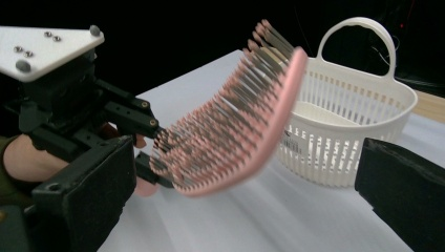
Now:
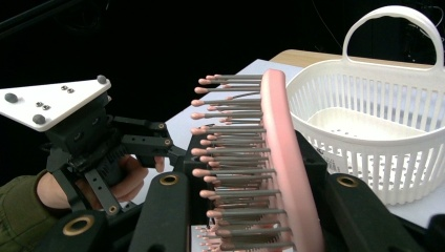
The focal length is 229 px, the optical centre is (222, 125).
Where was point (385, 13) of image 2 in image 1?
[358, 22]
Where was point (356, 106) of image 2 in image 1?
[321, 102]
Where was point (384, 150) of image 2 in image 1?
[339, 135]
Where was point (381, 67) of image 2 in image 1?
[347, 70]
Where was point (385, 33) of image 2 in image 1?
[353, 48]
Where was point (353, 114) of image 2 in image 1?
[317, 109]
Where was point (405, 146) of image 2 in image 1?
[355, 133]
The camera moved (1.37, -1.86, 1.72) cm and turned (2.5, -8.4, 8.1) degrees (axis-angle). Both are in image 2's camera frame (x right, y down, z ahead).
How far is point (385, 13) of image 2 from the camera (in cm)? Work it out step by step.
Same point in image 1: (358, 22)
Lens distortion: small
Corrected for the turn = (358, 22) rotated by (-2.5, 8.4, -8.1) degrees = (387, 2)
Shift in y = 2 - 13 = -11 px
Pixels from centre = 2 - 125 = -123 px
Depth = (focal length · move down - pixels from centre · move ahead) / shift = (229 · (-1.86) - (-123) · 1.72) / (-11) = (-425.94 - (-211.56)) / (-11) = -214.38 / (-11) = 19.5 cm
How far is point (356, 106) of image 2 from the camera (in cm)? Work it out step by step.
Same point in image 1: (321, 102)
Lens distortion: small
Corrected for the turn = (321, 102) rotated by (-2.5, 8.4, -8.1) degrees = (359, 93)
Shift in y = 93 - 106 = -13 px
Pixels from centre = 93 - 125 = -32 px
Depth = (focal length · move down - pixels from centre · move ahead) / shift = (229 · (-1.86) - (-32) · 1.72) / (-13) = (-425.94 - (-55.04)) / (-13) = -370.9 / (-13) = 28.5 cm
